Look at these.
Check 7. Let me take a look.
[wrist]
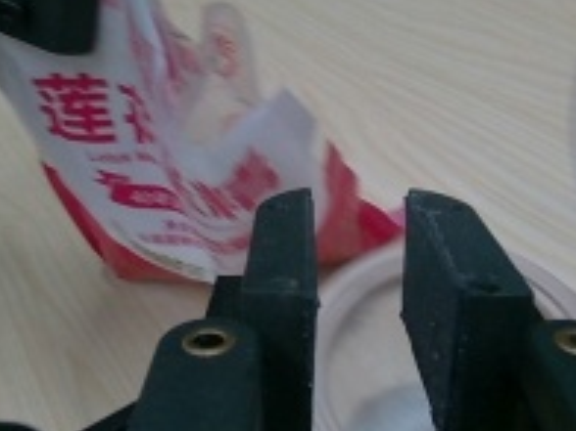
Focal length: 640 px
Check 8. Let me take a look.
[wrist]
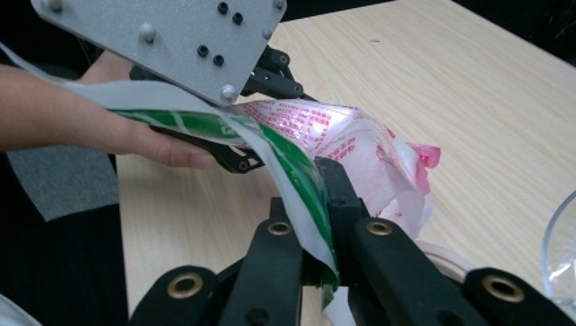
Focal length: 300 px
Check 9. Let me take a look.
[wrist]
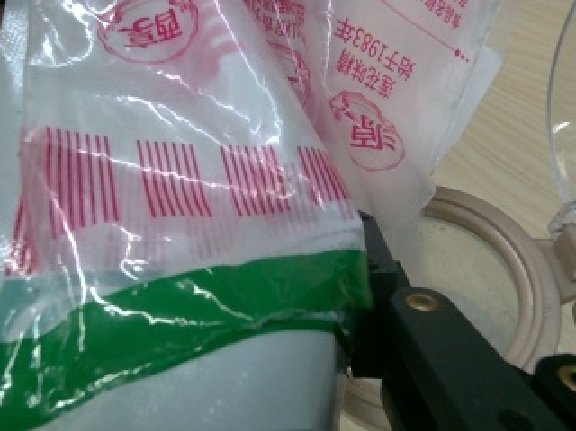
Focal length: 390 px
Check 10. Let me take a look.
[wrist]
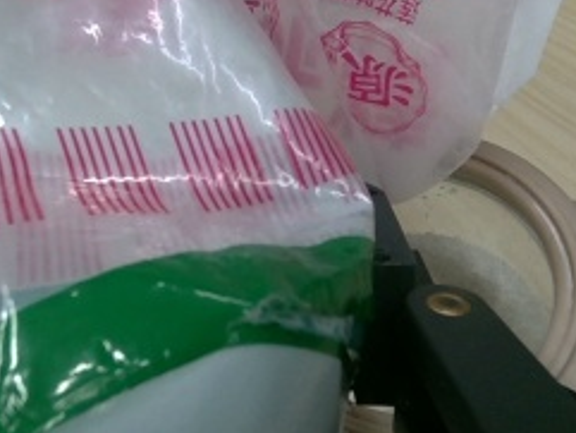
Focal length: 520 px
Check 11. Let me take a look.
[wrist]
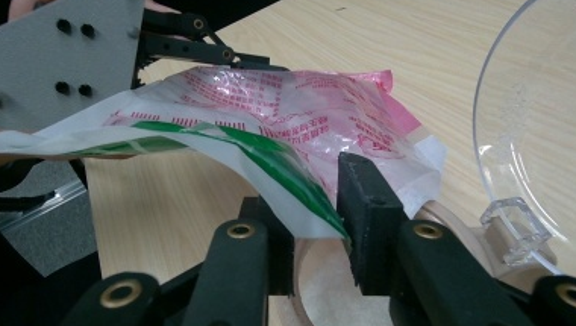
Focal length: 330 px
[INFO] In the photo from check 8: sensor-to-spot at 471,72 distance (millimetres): 396
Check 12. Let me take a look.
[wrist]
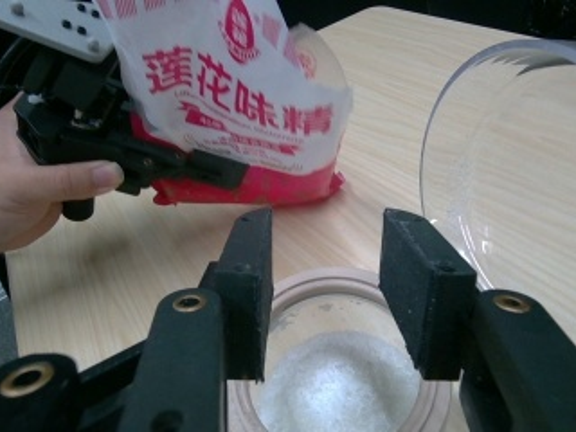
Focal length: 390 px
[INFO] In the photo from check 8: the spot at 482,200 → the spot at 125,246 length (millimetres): 318
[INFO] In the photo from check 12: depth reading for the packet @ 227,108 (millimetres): 219
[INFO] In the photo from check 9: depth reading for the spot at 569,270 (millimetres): 104
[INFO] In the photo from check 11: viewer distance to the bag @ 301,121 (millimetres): 162
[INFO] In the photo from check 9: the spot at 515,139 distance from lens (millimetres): 245
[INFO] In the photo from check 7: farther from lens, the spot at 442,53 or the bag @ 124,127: spot at 442,53
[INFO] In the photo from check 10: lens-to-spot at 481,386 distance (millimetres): 58
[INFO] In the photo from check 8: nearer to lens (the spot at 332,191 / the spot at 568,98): spot at 332,191
